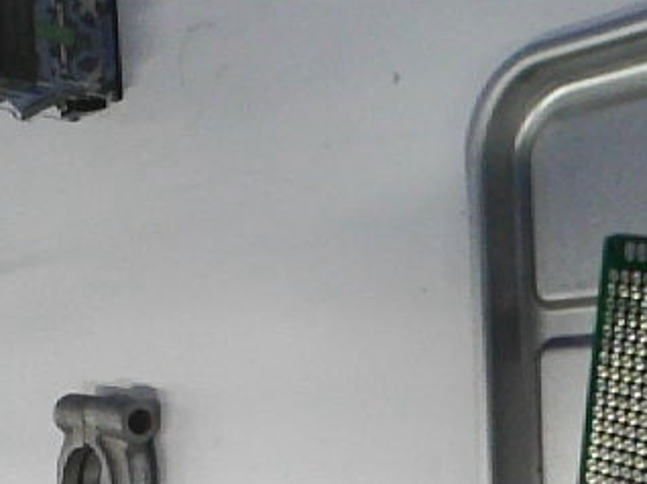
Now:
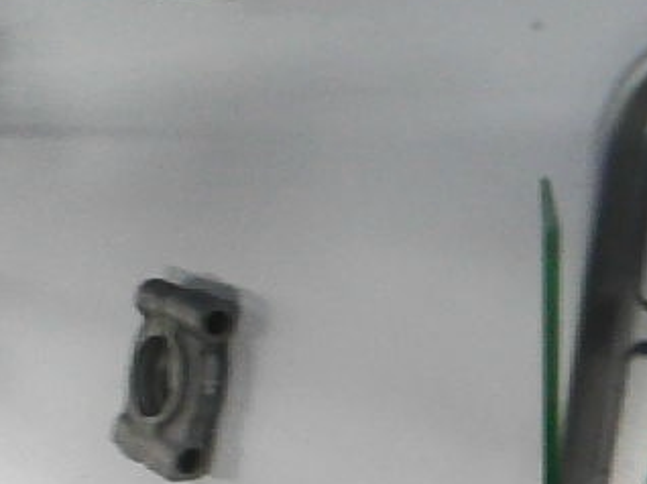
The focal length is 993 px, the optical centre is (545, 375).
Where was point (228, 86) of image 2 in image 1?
[114, 195]
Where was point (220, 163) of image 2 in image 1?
[118, 270]
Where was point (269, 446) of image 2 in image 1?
out of view
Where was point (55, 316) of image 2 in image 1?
out of view
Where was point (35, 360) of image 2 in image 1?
out of view
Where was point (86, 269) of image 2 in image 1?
out of view
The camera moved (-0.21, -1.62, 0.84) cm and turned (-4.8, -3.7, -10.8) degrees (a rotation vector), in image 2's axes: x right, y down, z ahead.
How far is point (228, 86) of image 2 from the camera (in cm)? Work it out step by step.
Match in image 1: (114, 195)
Lens distortion: small
Without the rotation = (114, 195) rotated by (4.8, 3.7, 10.8) degrees = (228, 41)
Disparity in y = 41 - 86 = -45 px
Pixels from centre = 41 - 375 = -334 px
Depth = (focal length * move down - pixels from centre * move ahead) / disparity = (993 * (-1.62) - (-334) * 0.84) / (-45) = (-1608.66 - (-280.56)) / (-45) = -1328.1 / (-45) = 29.5 cm
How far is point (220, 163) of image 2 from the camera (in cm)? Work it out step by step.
Match in image 1: (118, 270)
Lens distortion: small
Without the rotation = (118, 270) rotated by (4.8, 3.7, 10.8) degrees = (220, 117)
Disparity in y = 117 - 163 = -46 px
Pixels from centre = 117 - 375 = -258 px
Depth = (focal length * move down - pixels from centre * move ahead) / disparity = (993 * (-1.62) - (-258) * 0.84) / (-46) = (-1608.66 - (-216.72)) / (-46) = -1391.94 / (-46) = 30.3 cm
